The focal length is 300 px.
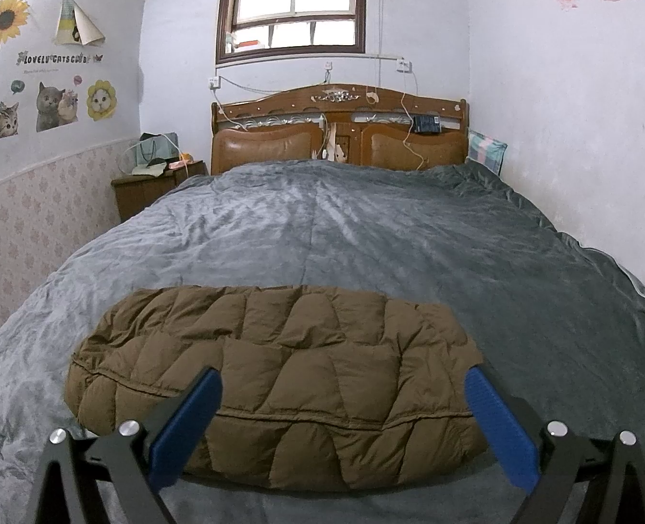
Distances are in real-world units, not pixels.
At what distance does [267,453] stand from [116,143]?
2.44 m

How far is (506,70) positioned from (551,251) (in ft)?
3.88

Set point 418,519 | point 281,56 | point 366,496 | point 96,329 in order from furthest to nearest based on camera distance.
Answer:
point 281,56
point 96,329
point 366,496
point 418,519

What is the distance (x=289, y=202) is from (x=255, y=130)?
1.06 metres

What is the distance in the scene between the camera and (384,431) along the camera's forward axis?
0.816 ft

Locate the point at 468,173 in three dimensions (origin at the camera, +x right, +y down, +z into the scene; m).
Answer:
(0.879, -0.556, 1.587)

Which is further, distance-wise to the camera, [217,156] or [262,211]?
[217,156]

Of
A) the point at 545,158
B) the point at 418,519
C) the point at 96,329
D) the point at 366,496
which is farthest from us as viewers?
the point at 545,158

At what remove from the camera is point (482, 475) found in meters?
0.23

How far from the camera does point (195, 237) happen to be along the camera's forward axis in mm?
925

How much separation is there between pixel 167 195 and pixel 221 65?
115.7 centimetres

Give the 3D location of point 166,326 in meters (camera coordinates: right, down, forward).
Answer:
(-0.221, 0.086, 0.364)

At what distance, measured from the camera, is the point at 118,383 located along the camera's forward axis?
27.3 cm

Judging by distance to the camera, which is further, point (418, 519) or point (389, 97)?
point (389, 97)

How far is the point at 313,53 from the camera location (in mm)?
1754

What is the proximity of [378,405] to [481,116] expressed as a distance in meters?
2.00

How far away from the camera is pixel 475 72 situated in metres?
1.55

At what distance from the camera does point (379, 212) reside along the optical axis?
1120 mm

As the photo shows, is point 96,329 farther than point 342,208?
No

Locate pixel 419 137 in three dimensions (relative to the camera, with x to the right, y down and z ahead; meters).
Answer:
(0.641, -0.856, 1.799)

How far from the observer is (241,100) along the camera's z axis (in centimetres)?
191.2

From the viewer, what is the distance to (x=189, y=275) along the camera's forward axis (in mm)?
695

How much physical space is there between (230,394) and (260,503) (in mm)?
134
